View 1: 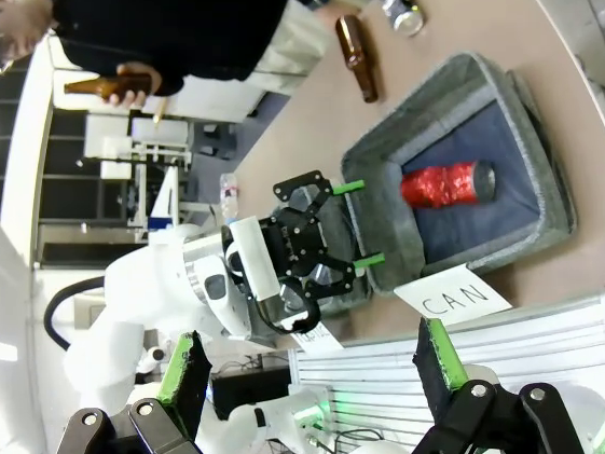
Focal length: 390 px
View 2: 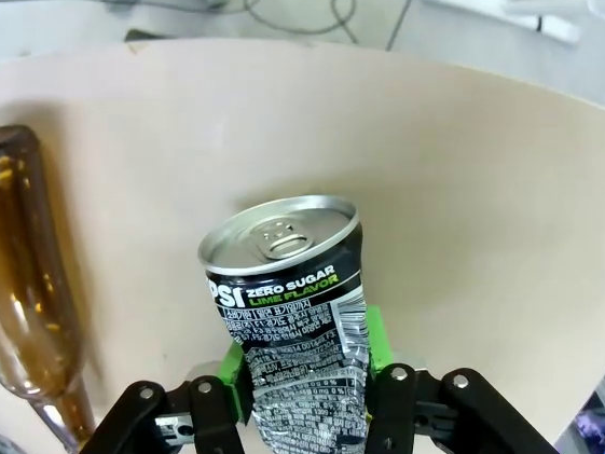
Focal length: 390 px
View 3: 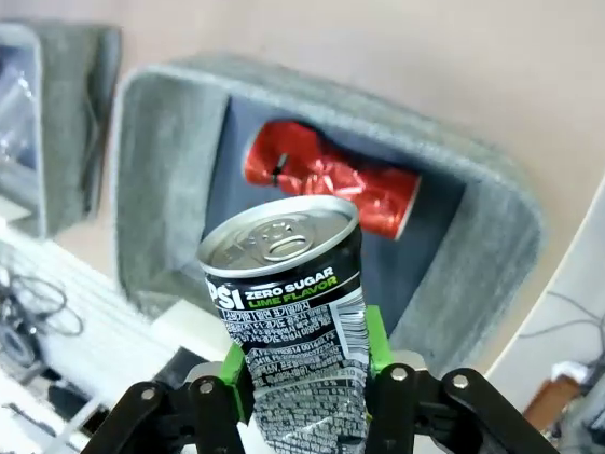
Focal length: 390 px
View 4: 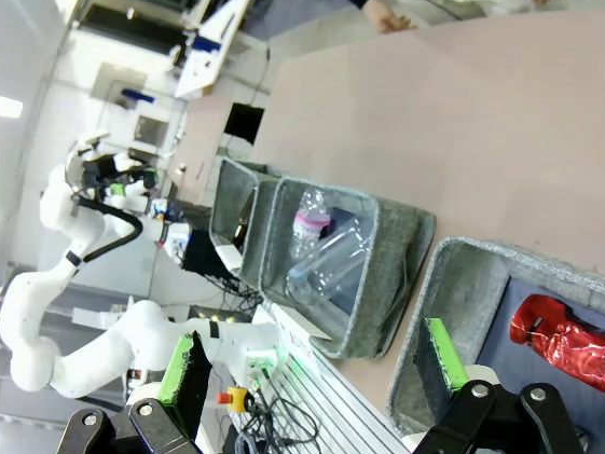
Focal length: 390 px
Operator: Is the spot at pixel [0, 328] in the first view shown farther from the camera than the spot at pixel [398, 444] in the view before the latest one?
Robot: Yes.
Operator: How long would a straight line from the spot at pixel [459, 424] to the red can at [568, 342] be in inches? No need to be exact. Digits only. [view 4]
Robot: 11
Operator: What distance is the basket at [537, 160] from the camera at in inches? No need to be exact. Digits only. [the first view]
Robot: 13
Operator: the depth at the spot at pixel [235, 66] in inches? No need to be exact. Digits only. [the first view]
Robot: 36
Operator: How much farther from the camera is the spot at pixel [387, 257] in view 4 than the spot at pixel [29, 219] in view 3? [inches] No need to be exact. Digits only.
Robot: 4
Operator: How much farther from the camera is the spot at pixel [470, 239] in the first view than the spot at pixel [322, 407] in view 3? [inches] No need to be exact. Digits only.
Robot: 15
